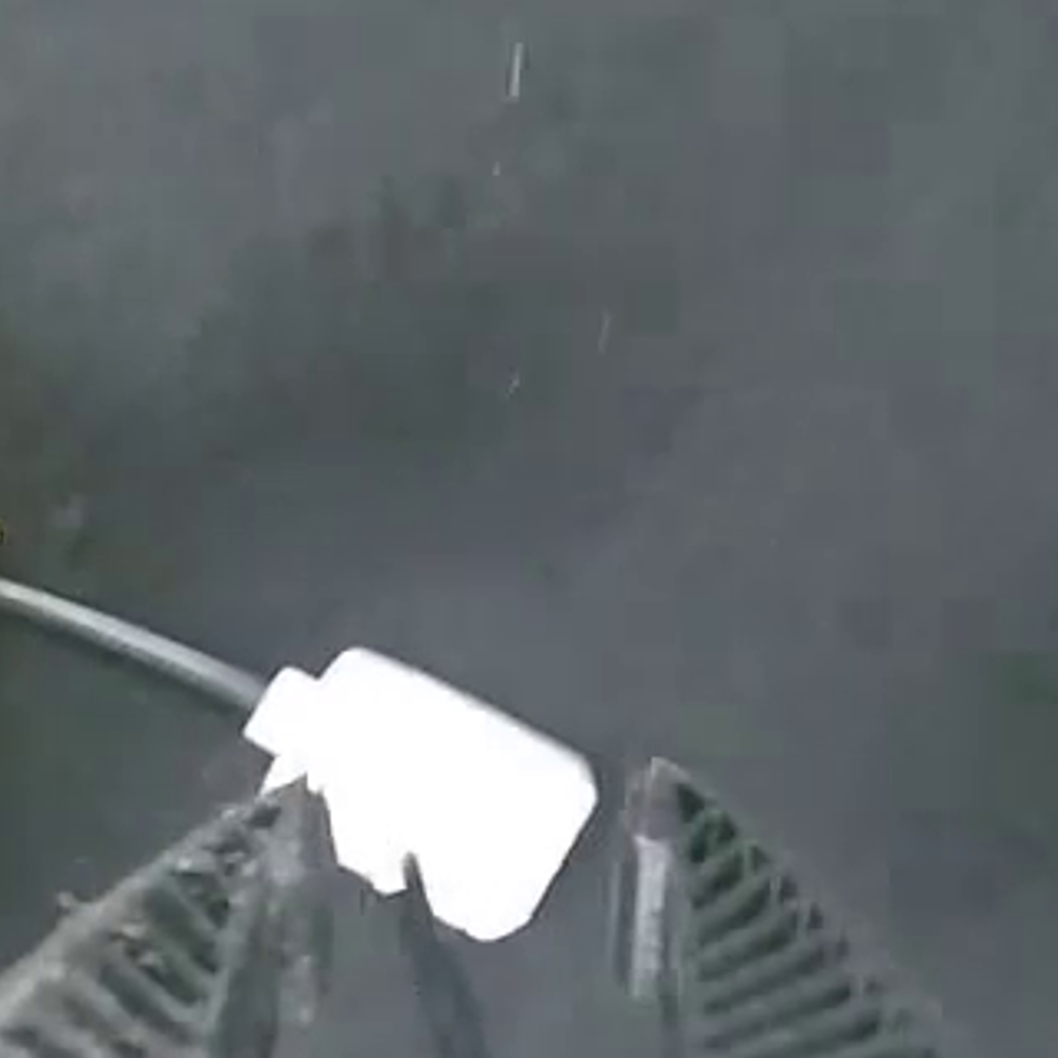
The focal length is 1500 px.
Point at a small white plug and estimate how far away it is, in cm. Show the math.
Pixel: (438, 788)
Edge pixels: (254, 709), (565, 864)
Apparent size = √((565 − 254)² + (864 − 709)²) = 347 px
Actual size ≈ 6.0 cm
Distance = focal length × actual size / apparent size = 1500 × 6.0 / 347 = 25.9 cm
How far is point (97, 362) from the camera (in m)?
0.246
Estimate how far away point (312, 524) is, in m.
0.254
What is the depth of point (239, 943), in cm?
10.8
